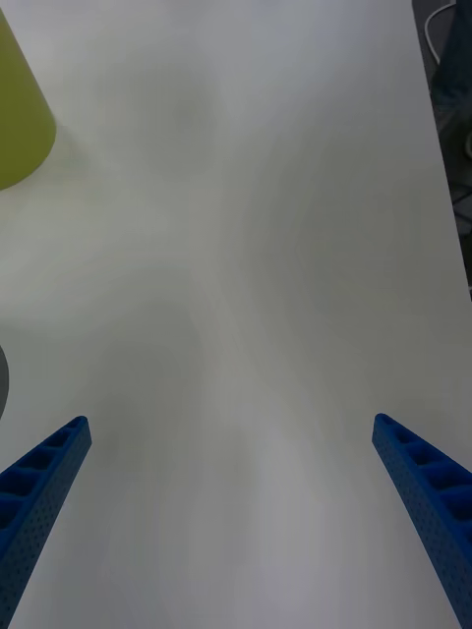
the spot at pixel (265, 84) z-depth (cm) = 47.6
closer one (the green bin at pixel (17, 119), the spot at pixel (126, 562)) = spot at pixel (126, 562)
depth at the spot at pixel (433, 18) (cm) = 154.5
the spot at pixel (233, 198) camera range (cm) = 42.2
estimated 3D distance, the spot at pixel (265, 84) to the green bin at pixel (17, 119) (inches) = 11.4
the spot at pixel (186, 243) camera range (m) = 0.406
